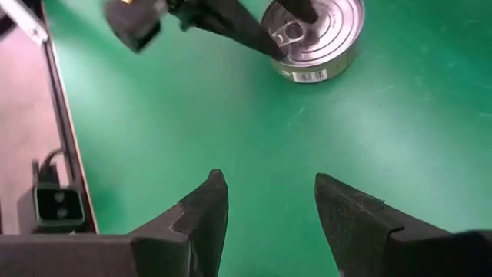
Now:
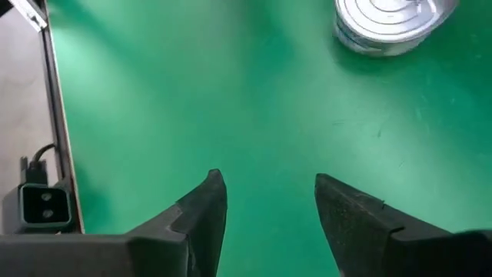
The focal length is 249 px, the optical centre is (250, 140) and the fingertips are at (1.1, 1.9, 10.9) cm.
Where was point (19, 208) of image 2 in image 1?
[35, 208]
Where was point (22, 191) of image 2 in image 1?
[36, 192]
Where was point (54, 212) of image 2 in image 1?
[68, 211]
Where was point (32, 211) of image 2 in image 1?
[47, 210]
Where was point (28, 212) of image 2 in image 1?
[43, 212]
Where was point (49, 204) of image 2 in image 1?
[62, 204]
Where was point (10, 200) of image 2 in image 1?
[25, 201]
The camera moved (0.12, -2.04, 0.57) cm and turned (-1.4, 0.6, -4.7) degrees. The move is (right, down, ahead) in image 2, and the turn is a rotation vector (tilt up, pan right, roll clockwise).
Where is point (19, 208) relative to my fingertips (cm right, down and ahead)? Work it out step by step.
Match in image 1: (35, 208)
Lens distortion: small
Without the rotation = (35, 208) rotated by (1.4, -0.6, 4.7) degrees = (27, 184)
Disparity in y = 184 - 208 = -24 px
Pixels from centre = 184 - 140 = 44 px
Depth = (focal length * move down - pixels from centre * move ahead) / disparity = (249 * (-2.04) - 44 * 0.57) / (-24) = (-507.96 - 25.08) / (-24) = -533.04 / (-24) = 22.2 cm
Right of the camera: about -20.9 cm
Down from the camera: about 6.2 cm
From the fingertips = (right, down, depth) - fingertips = (-20.9, 6.2, 22.2) - (1.1, 1.9, 10.9) = (-22.0, 4.3, 11.3) cm
Would the fingertips close on that exact spot? no
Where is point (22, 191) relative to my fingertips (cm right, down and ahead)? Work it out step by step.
Match in image 1: (36, 192)
Lens distortion: small
Without the rotation = (36, 192) rotated by (1.4, -0.6, 4.7) degrees = (29, 168)
Disparity in y = 168 - 191 = -23 px
Pixels from centre = 168 - 140 = 28 px
Depth = (focal length * move down - pixels from centre * move ahead) / disparity = (249 * (-2.04) - 28 * 0.57) / (-23) = (-507.96 - 15.96) / (-23) = -523.92 / (-23) = 22.8 cm
Right of the camera: about -21.2 cm
Down from the camera: about 4.7 cm
From the fingertips = (right, down, depth) - fingertips = (-21.2, 4.7, 22.8) - (1.1, 1.9, 10.9) = (-22.3, 2.8, 11.9) cm
Would the fingertips close on that exact spot? no
